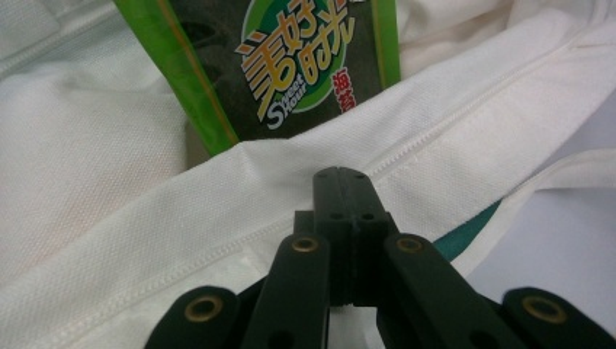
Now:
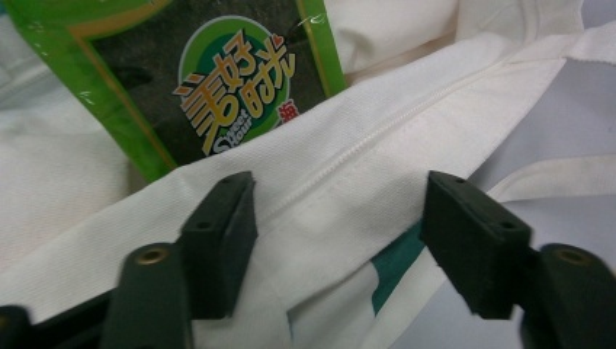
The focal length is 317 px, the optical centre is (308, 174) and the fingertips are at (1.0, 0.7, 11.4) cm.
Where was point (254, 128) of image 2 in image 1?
[308, 95]
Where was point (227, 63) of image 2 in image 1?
[289, 22]
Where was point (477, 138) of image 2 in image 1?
[543, 132]
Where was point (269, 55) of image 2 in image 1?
[330, 17]
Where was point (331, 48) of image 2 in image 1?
[392, 16]
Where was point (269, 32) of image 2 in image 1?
out of view
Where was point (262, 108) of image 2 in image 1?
[317, 74]
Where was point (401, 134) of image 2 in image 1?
[467, 124]
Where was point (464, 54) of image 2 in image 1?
[529, 35]
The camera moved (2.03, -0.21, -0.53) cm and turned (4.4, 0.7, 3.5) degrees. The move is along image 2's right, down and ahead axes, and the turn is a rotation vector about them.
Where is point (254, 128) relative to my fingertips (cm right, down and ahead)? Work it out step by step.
Same point in image 1: (308, 95)
Lens distortion: small
Without the rotation = (308, 95) rotated by (-4.4, -0.7, -3.5) degrees = (300, 121)
Shift in x = 300 − 254 = 46 px
Pixels from centre = 300 − 308 = -8 px
Depth = (focal length × move right − pixels from centre × move ahead) ÷ shift = (317 × 2.03 − (-8) × (-0.53)) ÷ 46 = (643.51 − 4.24) ÷ 46 = 639.27 ÷ 46 = 13.9 cm
Right of the camera = (x − centre x) × depth ÷ focal length = (254 − 308) × 13.9 ÷ 317 = -2.4 cm
Down from the camera = (y − centre y) × depth ÷ focal length = (128 − 174) × 13.9 ÷ 317 = -2.0 cm
Offset = (right, down, depth) − fingertips = (-2.4, -2.0, 13.9) − (1.0, 0.7, 11.4) = (-3.4, -2.7, 2.5) cm
Between the fingers? no
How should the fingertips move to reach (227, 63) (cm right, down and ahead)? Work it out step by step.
Same point in image 1: (289, 22)
Lens distortion: small
Without the rotation = (289, 22) rotated by (-4.4, -0.7, -3.5) degrees = (278, 52)
Shift in x = 278 − 227 = 51 px
Pixels from centre = 278 − 308 = -30 px
Depth = (focal length × move right − pixels from centre × move ahead) ÷ shift = (317 × 2.03 − (-30) × (-0.53)) ÷ 51 = (643.51 − 15.9) ÷ 51 = 627.61 ÷ 51 = 12.3 cm
Right of the camera = (x − centre x) × depth ÷ focal length = (227 − 308) × 12.3 ÷ 317 = -3.1 cm
Down from the camera = (y − centre y) × depth ÷ focal length = (63 − 174) × 12.3 ÷ 317 = -4.3 cm
Offset = (right, down, depth) − fingertips = (-3.1, -4.3, 12.3) − (1.0, 0.7, 11.4) = (-4.1, -5.0, 0.9) cm
Between the fingers? no
